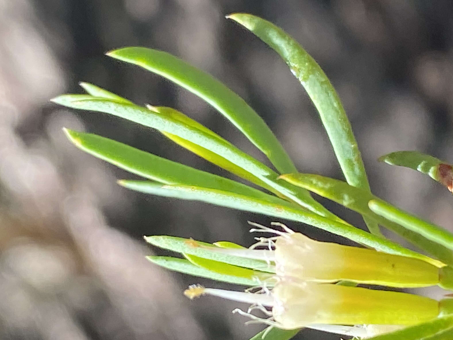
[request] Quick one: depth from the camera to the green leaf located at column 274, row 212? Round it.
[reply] 3 centimeters
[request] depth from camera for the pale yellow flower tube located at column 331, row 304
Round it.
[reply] 3 centimeters
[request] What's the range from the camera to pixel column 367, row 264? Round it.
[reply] 3 centimeters
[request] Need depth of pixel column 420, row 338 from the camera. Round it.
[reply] 3 centimeters
